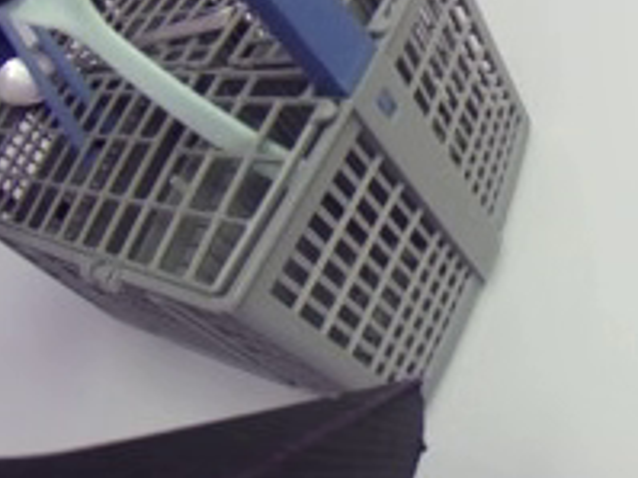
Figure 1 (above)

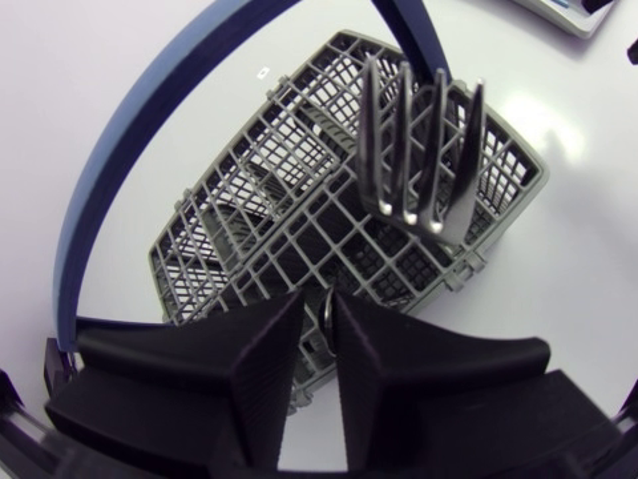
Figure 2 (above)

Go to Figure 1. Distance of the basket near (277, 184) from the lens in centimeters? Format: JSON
{"value_cm": 19.2}
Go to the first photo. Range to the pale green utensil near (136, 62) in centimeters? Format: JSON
{"value_cm": 18.5}
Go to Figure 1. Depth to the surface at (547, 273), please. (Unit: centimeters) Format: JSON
{"value_cm": 27.1}
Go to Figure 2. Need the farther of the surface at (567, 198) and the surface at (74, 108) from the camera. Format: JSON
{"value": "surface at (74, 108)"}
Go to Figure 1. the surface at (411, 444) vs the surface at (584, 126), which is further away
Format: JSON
{"value": "surface at (584, 126)"}
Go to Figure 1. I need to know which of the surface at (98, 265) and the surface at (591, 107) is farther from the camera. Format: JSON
{"value": "surface at (591, 107)"}
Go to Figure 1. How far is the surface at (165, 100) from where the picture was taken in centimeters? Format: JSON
{"value_cm": 19.4}
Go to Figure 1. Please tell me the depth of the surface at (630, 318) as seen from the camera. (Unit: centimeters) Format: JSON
{"value_cm": 24.3}
